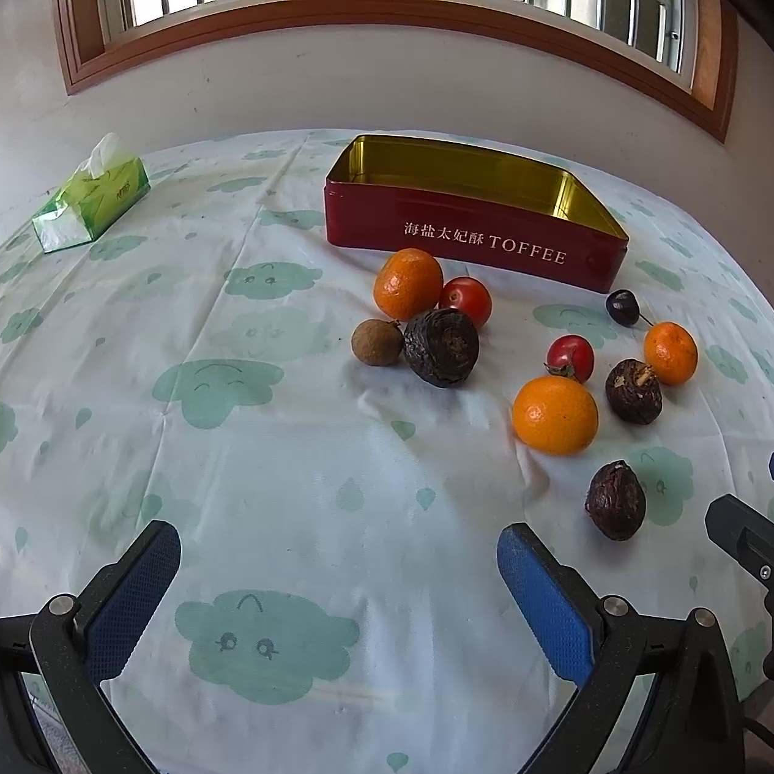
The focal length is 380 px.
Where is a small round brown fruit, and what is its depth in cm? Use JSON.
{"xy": [378, 341], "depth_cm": 17.6}
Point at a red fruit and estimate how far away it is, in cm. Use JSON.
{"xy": [466, 293], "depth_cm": 18.8}
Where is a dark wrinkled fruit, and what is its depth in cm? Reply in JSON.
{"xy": [439, 338], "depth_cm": 16.9}
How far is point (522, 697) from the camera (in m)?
0.10
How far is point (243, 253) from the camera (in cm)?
26.5
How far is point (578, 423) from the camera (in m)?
0.14
